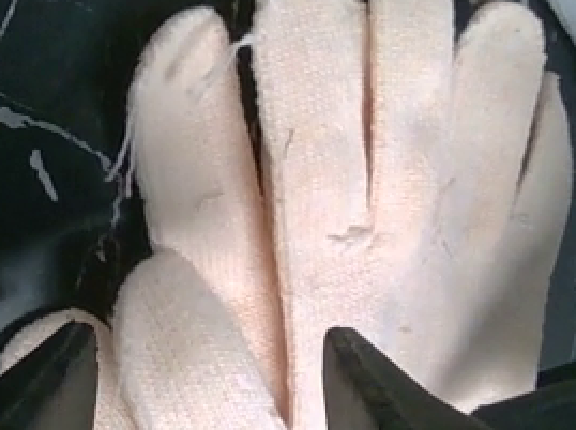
So how far away from us is point (213, 82) in this picture?
roughly 16.9 cm
How far are point (422, 135) and point (260, 358) from each other?
roughly 6.7 cm
What distance is point (572, 120) from the camera at?
roughly 28.0 cm
Would you say point (422, 135) or point (521, 375) is farther from the camera?
point (521, 375)
In terms of distance to the camera, which is greater: point (521, 150) or point (260, 358)?
point (521, 150)
How long would a straight line from point (521, 150) to point (213, 82) be?
roughly 10.0 cm
What is the Euclidean distance between point (572, 120) and point (521, 375)?
roughly 8.7 cm
